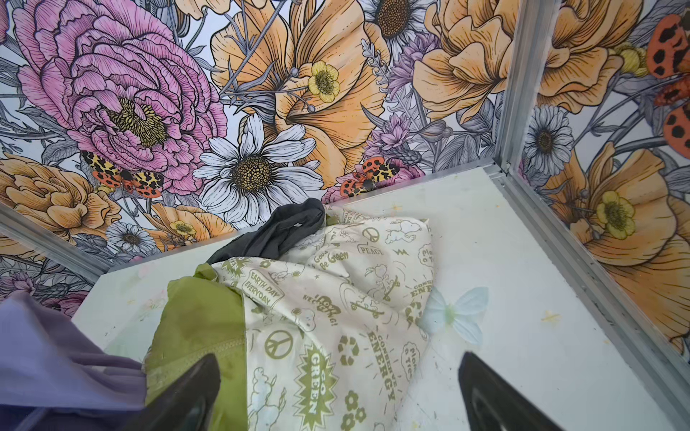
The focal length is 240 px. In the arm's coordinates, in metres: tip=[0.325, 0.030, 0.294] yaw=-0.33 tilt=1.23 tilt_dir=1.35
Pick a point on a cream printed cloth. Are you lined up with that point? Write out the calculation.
Cream printed cloth: at (336, 340)
Where the gripper would land if lowered straight down: below the picture
Gap right in the picture ≈ -0.053 m
Gap up in the picture ≈ 0.072 m
Picture right, in the arm's axes = (cos(yaw), sin(yaw)) = (cos(-0.33), sin(-0.33)) = (0.946, -0.324)
Picture up, in the arm's axes = (-sin(yaw), cos(yaw)) = (0.324, 0.946)
Move = gap right × picture right + gap up × picture up = -0.053 × (0.946, -0.324) + 0.072 × (0.324, 0.946) = (-0.027, 0.085) m
New position = tip + move = (0.325, 0.030) + (-0.027, 0.085) = (0.298, 0.115) m
Distance to move = √((-0.027)² + 0.085²) = 0.089 m
Lined up (within 0.02 m)? 0.089 ≥ 0.02, so no
